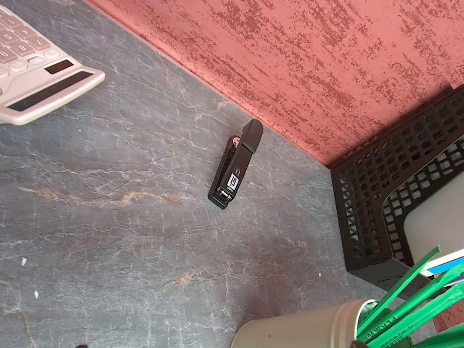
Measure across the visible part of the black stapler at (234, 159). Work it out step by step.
Real span ≈ 14.8 cm
Edges: (215, 204), (253, 119)
Span in the image = sqrt((253 - 215)^2 + (204 - 119)^2) = 93 px
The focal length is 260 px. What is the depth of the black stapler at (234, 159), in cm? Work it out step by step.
Depth = focal length * real span / span in the image = 260 * 14.8 / 93 = 41.4 cm
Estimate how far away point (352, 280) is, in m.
0.516
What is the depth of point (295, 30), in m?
0.430
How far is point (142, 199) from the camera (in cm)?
31.2
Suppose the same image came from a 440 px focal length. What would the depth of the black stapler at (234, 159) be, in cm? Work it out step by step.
Depth = focal length * real span / span in the image = 440 * 14.8 / 93 = 70.0 cm
